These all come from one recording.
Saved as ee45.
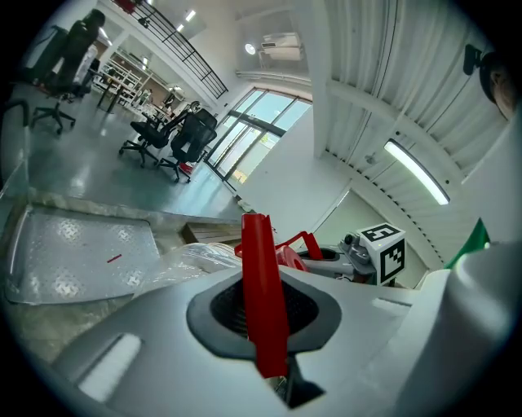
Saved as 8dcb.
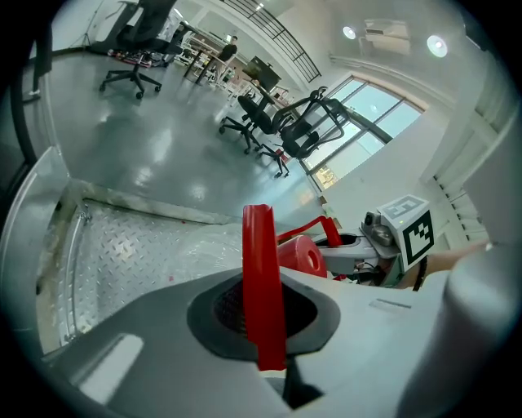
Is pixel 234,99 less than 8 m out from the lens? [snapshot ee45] yes
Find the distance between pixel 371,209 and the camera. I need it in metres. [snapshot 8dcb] 2.20
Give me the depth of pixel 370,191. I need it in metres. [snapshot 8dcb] 2.29
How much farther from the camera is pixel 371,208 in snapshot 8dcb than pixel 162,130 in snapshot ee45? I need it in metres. 0.99
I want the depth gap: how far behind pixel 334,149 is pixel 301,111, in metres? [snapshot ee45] 1.09
